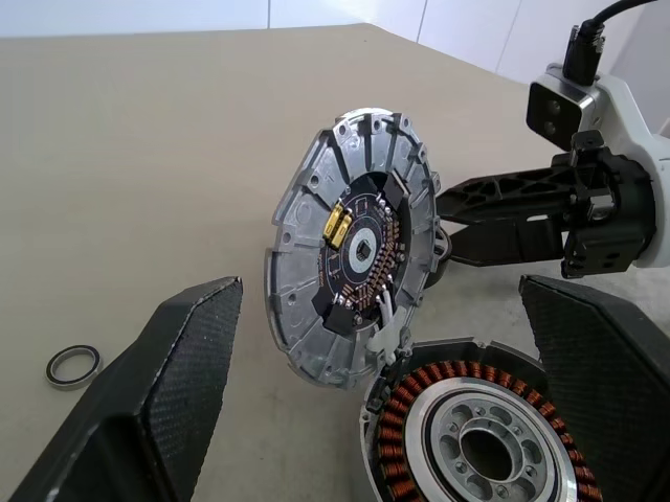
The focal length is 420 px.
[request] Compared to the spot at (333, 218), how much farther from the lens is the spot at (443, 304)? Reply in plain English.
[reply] Looks like 9.0 centimetres.
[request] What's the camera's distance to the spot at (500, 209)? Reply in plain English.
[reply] Close to 19.8 centimetres.
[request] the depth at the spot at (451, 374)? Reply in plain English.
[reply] Around 14.9 centimetres.
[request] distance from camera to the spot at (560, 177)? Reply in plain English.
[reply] Depth: 19.6 centimetres.
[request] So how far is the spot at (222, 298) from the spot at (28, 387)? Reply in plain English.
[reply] 10.3 centimetres
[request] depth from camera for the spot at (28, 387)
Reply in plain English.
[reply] It's 14.1 centimetres away.
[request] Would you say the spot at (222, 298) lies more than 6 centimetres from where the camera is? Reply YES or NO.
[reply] YES
